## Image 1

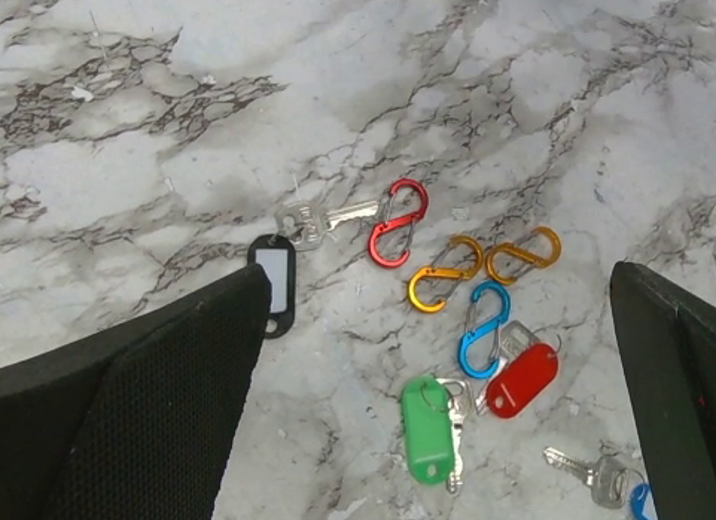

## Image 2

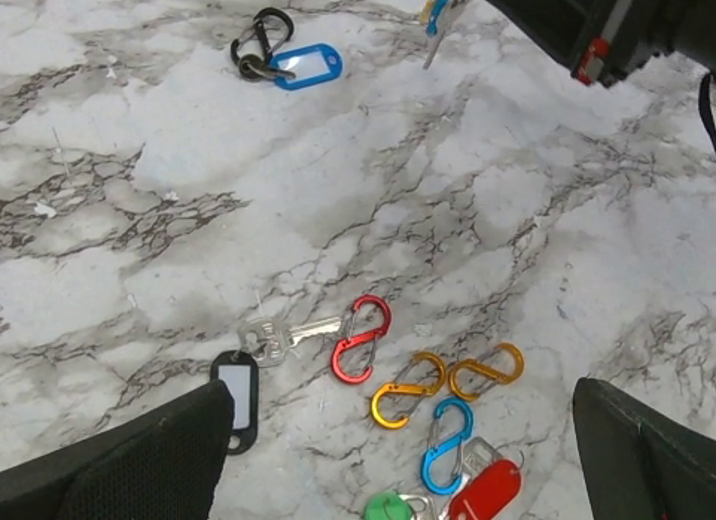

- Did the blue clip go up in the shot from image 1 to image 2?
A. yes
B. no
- B. no
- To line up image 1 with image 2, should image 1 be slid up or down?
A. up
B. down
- B. down
